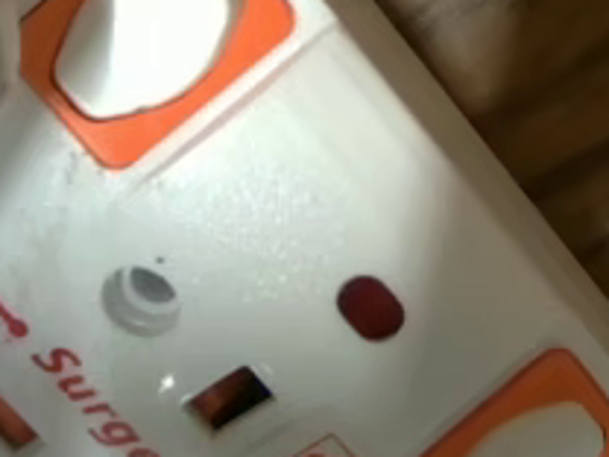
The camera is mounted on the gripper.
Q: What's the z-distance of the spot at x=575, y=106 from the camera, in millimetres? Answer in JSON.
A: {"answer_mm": 100}
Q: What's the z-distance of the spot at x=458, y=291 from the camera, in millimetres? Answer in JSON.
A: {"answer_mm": 88}
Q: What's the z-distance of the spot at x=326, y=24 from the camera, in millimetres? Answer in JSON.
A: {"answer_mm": 82}
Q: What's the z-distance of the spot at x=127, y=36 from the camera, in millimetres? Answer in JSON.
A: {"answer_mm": 80}
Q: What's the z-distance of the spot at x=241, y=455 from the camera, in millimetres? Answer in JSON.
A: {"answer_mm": 94}
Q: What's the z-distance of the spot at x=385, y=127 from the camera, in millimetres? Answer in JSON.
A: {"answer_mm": 84}
